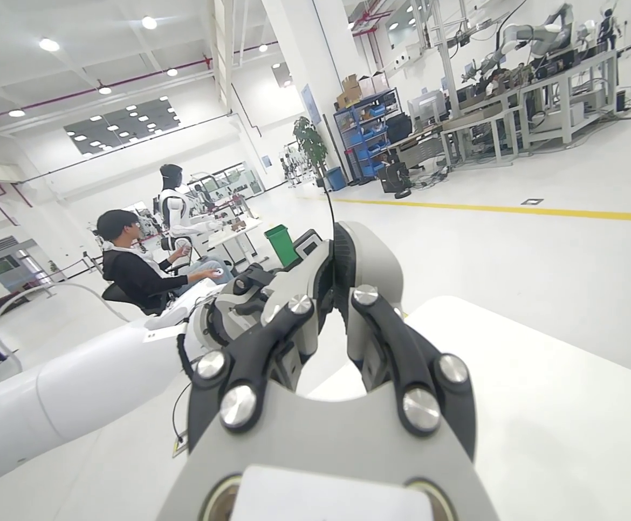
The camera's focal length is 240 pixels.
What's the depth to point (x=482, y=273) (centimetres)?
148.5
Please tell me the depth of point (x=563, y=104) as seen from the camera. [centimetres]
235.3
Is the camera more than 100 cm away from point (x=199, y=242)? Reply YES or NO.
YES
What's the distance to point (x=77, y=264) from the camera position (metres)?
6.012
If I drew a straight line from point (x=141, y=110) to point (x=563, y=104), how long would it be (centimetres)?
811.0
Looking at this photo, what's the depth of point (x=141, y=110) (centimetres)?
586.2
